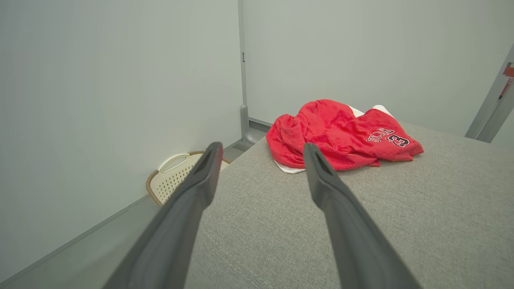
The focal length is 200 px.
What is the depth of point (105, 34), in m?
0.421
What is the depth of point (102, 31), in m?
0.414
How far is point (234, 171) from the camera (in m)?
0.340
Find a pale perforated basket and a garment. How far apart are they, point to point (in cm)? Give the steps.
Pale perforated basket: at (165, 180), depth ≈ 64.9 cm
Garment: at (361, 139), depth ≈ 35.7 cm
Gap in the image plane ≈ 51.6 cm
Depth gap = 64.9 - 35.7 = 29.2 cm
Total distance = √(gap in the image plane² + depth gap²) = √(51.6² + 29.2²) = 59.3 cm
